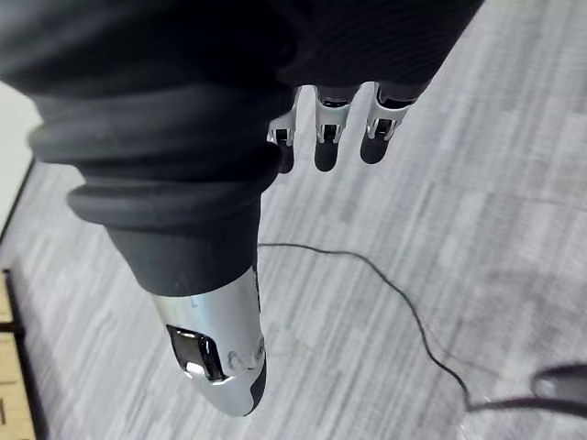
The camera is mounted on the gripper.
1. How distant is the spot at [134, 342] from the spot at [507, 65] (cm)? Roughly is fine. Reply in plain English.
The distance is about 175 centimetres.
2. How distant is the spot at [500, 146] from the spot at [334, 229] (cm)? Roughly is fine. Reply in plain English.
The distance is about 44 centimetres.
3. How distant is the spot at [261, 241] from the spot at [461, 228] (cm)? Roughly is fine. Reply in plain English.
The distance is about 63 centimetres.
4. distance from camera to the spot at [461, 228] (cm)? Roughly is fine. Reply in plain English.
Depth: 63 centimetres.
